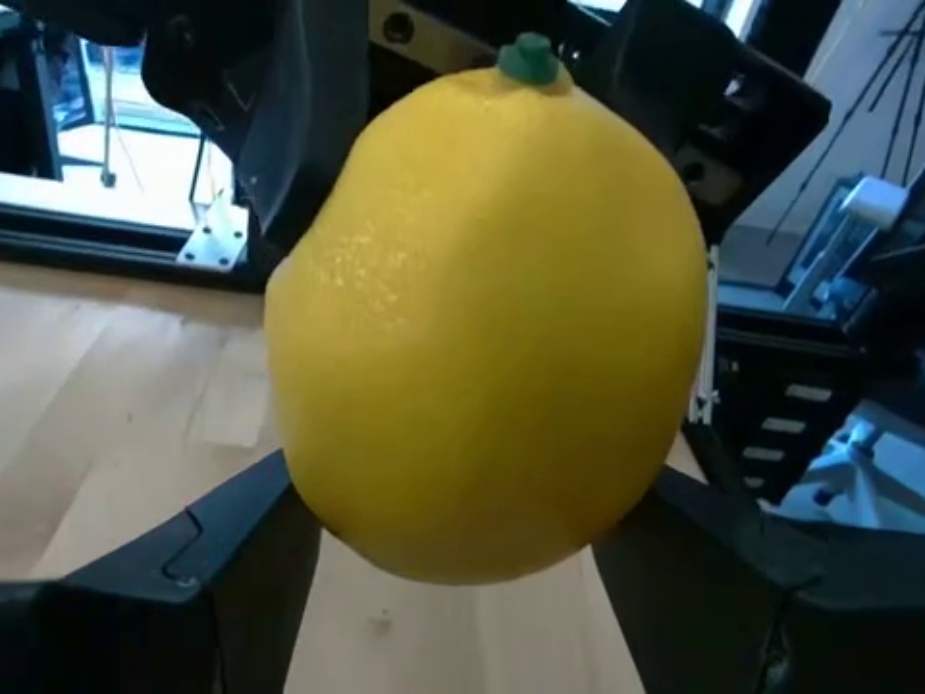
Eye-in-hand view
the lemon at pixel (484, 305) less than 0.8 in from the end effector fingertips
no
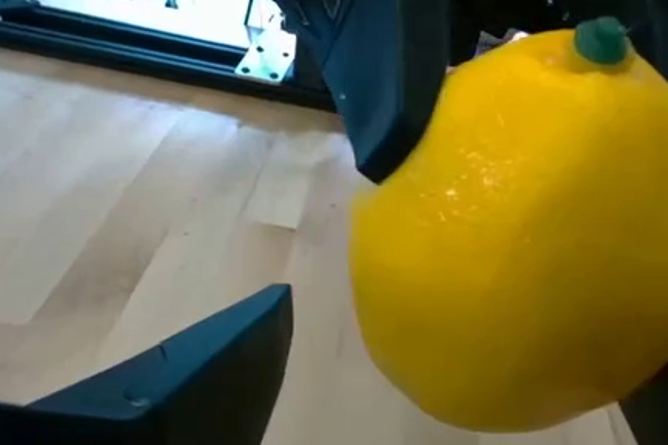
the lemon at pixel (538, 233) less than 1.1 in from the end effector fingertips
no
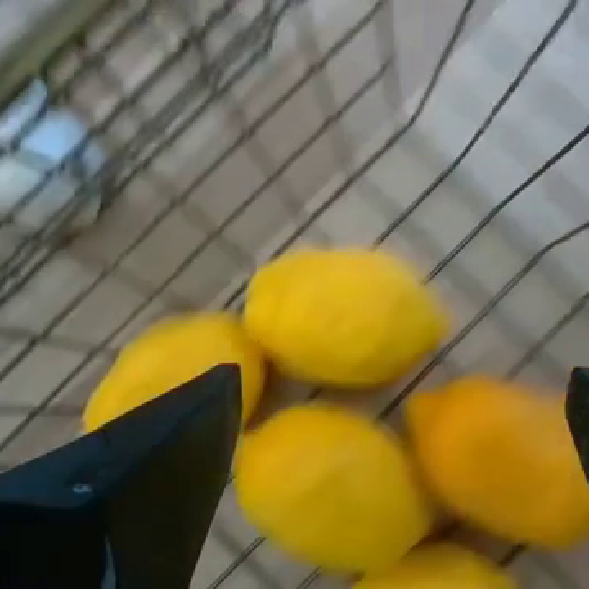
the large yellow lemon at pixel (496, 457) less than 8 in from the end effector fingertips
yes
